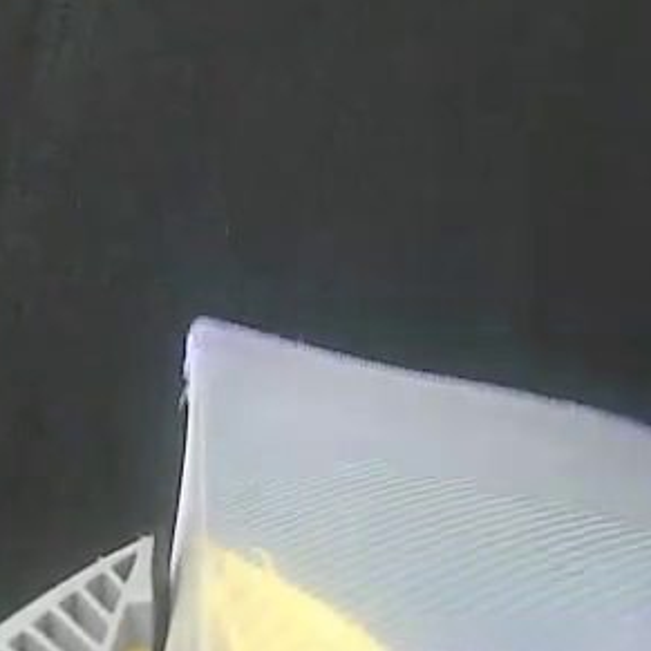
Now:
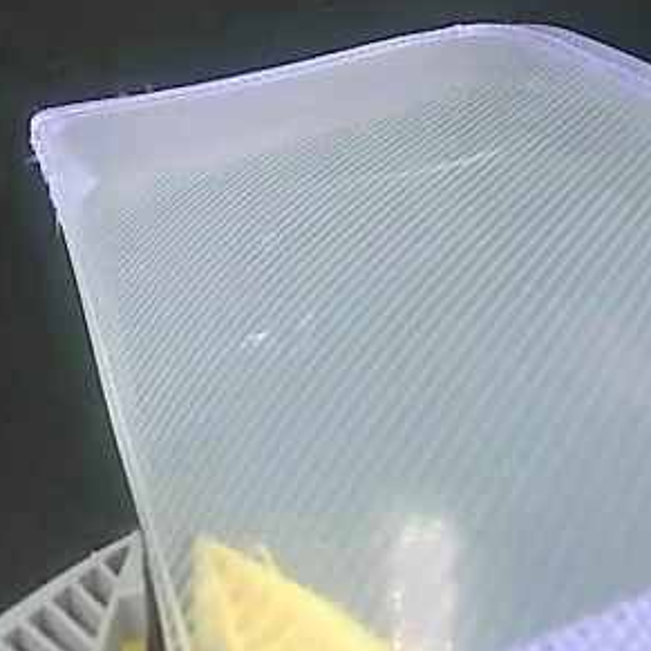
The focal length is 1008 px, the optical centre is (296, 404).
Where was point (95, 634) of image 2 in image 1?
on the gripper
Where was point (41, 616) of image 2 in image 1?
on the gripper
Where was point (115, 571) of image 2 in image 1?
on the gripper
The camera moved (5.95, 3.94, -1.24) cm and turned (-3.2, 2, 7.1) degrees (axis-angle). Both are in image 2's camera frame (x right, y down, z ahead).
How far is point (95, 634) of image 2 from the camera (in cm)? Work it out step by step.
In image 1: it moves with the camera, so can't triangulate
Depth ≈ 11.8 cm
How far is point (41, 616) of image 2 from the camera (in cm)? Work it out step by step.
In image 1: it moves with the camera, so can't triangulate
Depth ≈ 11.9 cm
